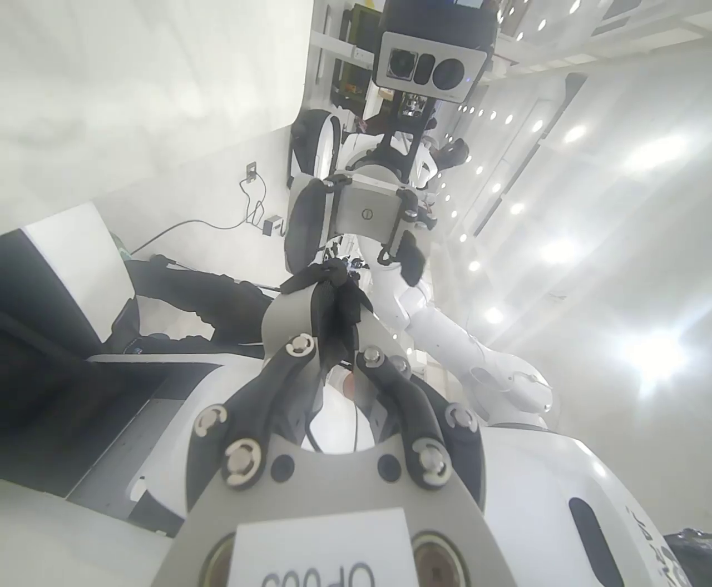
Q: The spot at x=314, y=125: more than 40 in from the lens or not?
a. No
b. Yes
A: b. Yes
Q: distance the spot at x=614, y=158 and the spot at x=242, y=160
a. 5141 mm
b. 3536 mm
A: a. 5141 mm
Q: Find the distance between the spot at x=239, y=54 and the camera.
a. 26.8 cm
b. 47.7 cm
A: a. 26.8 cm
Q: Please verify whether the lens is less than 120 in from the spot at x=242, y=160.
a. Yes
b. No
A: a. Yes
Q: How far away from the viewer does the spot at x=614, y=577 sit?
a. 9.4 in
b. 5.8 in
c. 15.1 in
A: a. 9.4 in
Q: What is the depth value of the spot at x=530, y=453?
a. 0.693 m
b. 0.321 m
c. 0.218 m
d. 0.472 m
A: b. 0.321 m
